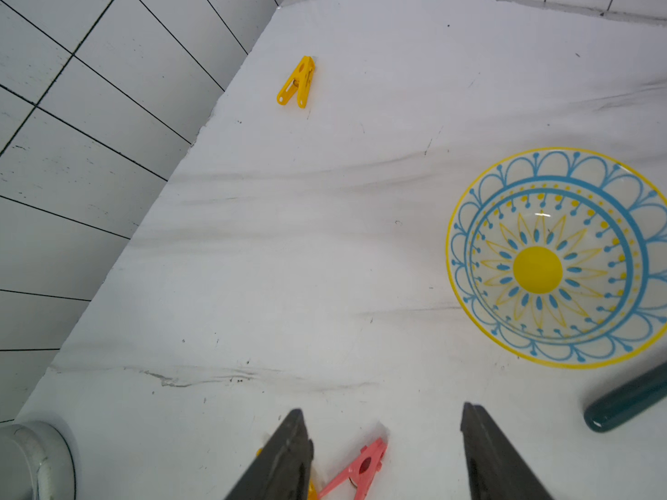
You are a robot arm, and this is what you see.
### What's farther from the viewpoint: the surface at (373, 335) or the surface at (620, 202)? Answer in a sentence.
The surface at (373, 335) is further.

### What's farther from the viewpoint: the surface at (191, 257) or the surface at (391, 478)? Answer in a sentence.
The surface at (191, 257) is further.

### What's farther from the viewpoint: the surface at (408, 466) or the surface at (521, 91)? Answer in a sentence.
The surface at (521, 91) is further.

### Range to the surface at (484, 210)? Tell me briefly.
7.5 inches.

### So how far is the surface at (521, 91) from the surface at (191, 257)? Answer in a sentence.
I get 13.0 inches.

